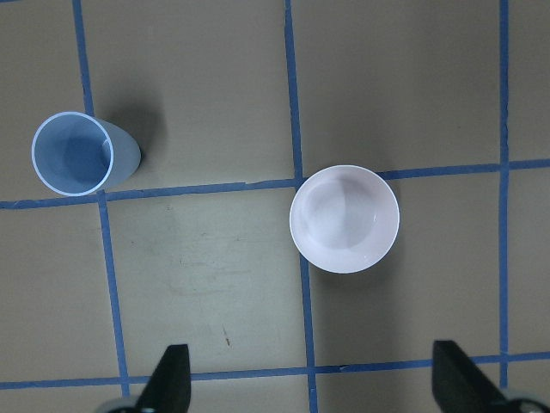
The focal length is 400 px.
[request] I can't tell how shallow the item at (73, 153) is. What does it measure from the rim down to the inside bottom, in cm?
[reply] Approx. 10.1 cm.
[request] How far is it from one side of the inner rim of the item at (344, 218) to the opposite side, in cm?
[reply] Approx. 11.3 cm.
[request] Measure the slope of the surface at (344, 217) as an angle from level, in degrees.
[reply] Approx. 2 deg.
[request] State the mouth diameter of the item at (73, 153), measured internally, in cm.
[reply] Approx. 7.4 cm.
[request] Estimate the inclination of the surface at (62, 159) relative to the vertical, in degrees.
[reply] Approx. 6 deg.
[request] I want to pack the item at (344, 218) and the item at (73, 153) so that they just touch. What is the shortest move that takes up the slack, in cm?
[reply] Approx. 17.7 cm.
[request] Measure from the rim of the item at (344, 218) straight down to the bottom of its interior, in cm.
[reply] Approx. 4.0 cm.
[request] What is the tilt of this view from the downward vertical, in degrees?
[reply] Approx. 7 deg.
